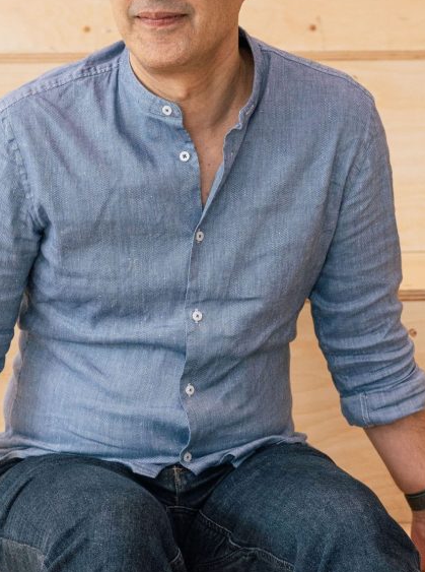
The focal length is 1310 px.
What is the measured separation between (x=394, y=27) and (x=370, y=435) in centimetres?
70

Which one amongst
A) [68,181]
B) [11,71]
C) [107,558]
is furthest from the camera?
[11,71]

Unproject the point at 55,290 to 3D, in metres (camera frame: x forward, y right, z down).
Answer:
(1.10, -0.13, 0.00)

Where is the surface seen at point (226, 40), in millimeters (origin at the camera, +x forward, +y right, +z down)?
(1119, 12, -206)

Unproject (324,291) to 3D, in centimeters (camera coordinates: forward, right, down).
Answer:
(118, 10, 0)

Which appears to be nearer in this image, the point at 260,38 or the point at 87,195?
the point at 87,195

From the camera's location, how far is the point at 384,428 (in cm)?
117

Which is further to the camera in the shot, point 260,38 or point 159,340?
point 260,38

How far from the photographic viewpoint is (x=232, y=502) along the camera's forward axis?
1062mm

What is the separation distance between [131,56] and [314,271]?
0.24 m

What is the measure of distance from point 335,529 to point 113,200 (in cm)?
33

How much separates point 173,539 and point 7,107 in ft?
1.23

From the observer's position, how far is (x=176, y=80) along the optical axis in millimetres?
1101

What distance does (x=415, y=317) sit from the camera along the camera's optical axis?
1319 millimetres

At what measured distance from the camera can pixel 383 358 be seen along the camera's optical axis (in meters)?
1.16

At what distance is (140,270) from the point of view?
43.0 inches

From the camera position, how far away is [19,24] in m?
1.68

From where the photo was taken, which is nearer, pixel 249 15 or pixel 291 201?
pixel 291 201

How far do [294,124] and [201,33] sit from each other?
0.12 meters

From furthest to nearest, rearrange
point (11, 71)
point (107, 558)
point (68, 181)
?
1. point (11, 71)
2. point (68, 181)
3. point (107, 558)

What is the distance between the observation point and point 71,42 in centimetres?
168

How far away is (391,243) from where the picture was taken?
3.86ft

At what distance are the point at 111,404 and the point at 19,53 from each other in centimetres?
66
